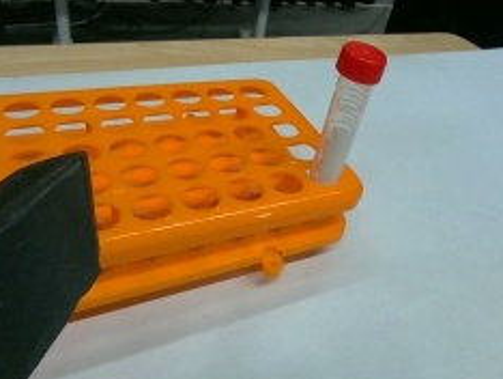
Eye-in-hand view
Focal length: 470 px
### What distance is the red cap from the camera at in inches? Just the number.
7.9

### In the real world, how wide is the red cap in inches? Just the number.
0.8

